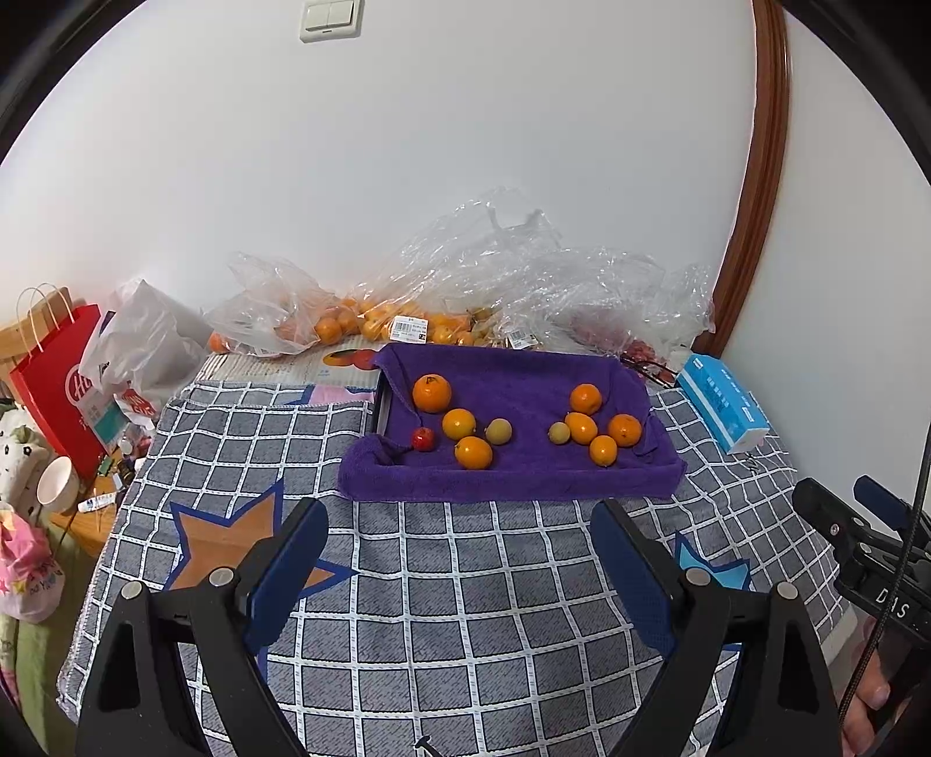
Horizontal move in the image needed to bring the blue tissue pack @ (732,413) to the orange @ (431,392): left.
In the photo, the small red fruit @ (422,440) appears, relative to the blue tissue pack @ (732,413), more to the left.
Carrying the purple towel @ (525,387) to the blue tissue pack @ (732,413) means a horizontal move to the right in the frame.
